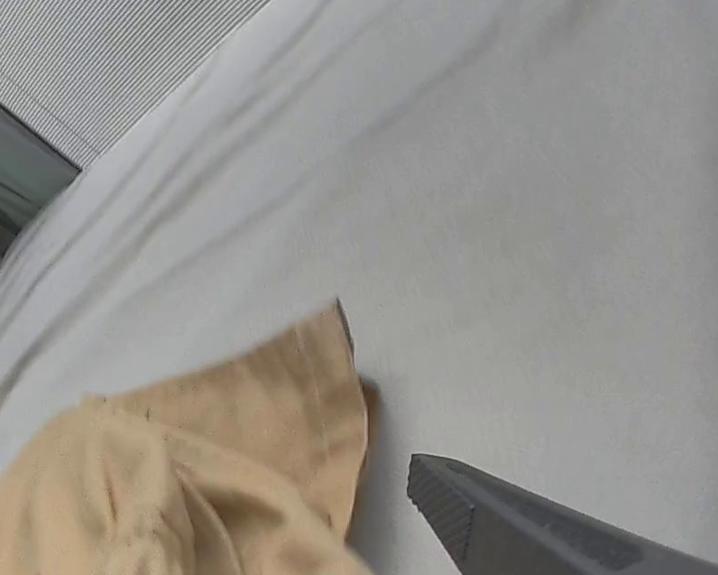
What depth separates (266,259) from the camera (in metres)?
0.272

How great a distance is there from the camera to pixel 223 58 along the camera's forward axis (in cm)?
71.8

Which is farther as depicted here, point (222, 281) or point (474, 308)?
point (222, 281)

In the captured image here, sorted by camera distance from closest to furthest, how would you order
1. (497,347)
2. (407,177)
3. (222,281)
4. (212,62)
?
(497,347) → (407,177) → (222,281) → (212,62)

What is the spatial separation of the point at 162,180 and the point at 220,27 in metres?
0.611

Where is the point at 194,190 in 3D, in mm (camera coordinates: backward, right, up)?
(-411, -150, 90)

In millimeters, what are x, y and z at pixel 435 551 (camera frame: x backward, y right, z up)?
(-135, 26, -76)

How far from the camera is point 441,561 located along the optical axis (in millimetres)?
132

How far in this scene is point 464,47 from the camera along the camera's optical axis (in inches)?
10.64

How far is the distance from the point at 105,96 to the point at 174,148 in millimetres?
607

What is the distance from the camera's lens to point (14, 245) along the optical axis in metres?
0.998

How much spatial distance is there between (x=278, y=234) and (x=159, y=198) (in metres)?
0.258

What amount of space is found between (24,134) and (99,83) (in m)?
0.255

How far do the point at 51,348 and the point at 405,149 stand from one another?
1.257 feet

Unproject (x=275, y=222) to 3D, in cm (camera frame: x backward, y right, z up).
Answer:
(-28.9, -5.1, 4.0)

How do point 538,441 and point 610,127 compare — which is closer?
point 538,441

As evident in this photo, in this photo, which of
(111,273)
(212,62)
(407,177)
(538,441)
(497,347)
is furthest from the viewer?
(212,62)

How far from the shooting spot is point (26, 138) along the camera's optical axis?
930 mm

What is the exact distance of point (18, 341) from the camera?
19.08 inches

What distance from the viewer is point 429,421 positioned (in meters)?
0.161

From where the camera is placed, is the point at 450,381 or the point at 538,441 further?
the point at 450,381

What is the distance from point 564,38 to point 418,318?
0.523ft

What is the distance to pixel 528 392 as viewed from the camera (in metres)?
0.147
